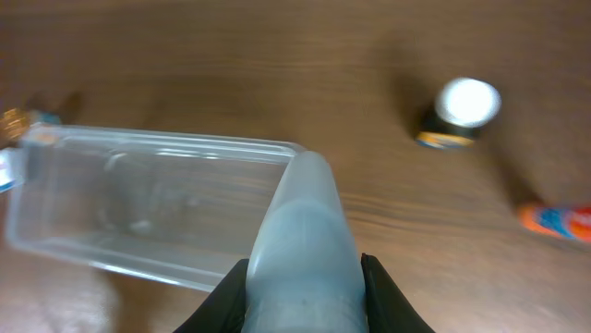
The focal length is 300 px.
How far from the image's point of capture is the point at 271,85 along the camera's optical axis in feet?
1.21

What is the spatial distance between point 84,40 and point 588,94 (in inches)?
25.20

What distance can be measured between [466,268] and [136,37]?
51.1cm

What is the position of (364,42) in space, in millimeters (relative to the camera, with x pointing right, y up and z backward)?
(82, 142, -344)

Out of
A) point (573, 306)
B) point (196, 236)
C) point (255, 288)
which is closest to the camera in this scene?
point (255, 288)

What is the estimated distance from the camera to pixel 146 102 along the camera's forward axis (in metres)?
0.41

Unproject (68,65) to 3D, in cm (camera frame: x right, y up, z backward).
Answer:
(-34.7, 15.5, -45.9)

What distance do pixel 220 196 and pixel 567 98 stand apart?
1.248ft

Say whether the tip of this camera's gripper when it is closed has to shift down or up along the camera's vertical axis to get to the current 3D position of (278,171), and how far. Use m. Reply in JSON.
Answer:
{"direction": "up", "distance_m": 0.028}

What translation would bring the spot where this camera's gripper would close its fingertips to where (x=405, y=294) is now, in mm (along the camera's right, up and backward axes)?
(117, -98, -212)

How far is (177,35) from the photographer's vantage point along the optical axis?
41.2 centimetres

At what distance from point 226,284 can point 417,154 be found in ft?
0.94

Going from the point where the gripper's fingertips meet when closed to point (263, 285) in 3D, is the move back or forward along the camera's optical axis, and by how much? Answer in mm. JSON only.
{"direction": "back", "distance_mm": 17}

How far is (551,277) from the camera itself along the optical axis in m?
0.28

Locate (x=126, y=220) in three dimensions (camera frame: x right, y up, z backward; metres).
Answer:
(-0.225, -0.074, -0.401)

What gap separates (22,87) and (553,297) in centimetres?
74.9

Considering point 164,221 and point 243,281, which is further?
point 164,221

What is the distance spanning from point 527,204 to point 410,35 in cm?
21.1

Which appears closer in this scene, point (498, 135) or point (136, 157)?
point (498, 135)

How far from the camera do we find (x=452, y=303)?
0.971 ft

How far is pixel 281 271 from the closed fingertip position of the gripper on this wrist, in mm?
18

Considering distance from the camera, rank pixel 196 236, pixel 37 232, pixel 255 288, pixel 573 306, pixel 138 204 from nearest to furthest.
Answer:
pixel 255 288 < pixel 573 306 < pixel 196 236 < pixel 138 204 < pixel 37 232

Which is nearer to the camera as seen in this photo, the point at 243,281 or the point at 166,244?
the point at 243,281

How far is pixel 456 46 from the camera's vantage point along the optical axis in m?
0.32

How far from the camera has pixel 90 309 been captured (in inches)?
15.80

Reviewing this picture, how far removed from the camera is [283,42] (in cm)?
37.0

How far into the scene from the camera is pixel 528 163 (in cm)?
29.2
